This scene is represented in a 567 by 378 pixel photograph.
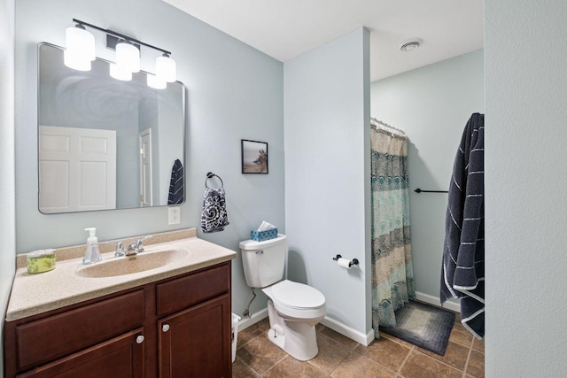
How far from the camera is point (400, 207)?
2510 mm

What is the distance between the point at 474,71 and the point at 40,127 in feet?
10.9

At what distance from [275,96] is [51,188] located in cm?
188

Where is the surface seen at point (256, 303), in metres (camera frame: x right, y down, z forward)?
(-0.25, 1.06, 2.29)

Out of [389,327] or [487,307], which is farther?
[389,327]

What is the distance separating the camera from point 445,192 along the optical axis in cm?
248

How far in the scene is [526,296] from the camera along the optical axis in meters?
0.81

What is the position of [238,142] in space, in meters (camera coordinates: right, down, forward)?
(-0.39, -0.41, 2.14)

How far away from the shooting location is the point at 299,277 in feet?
8.07

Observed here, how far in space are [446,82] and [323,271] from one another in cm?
223

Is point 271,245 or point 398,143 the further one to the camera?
point 398,143

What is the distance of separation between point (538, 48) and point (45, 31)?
2156mm

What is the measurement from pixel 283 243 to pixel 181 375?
1.17m

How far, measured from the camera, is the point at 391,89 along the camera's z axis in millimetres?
2842

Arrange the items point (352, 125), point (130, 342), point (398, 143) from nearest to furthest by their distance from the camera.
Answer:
point (130, 342)
point (352, 125)
point (398, 143)

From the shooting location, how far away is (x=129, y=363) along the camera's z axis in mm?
1099

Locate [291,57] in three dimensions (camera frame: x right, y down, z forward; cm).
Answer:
(7, -130, 245)

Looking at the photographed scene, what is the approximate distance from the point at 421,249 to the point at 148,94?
2911 millimetres

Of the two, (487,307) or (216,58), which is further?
(216,58)

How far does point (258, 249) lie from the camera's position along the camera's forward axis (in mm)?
2021

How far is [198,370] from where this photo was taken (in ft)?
4.36

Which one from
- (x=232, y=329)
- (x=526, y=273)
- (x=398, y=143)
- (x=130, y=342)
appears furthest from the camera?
(x=398, y=143)

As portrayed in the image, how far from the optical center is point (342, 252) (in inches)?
83.1
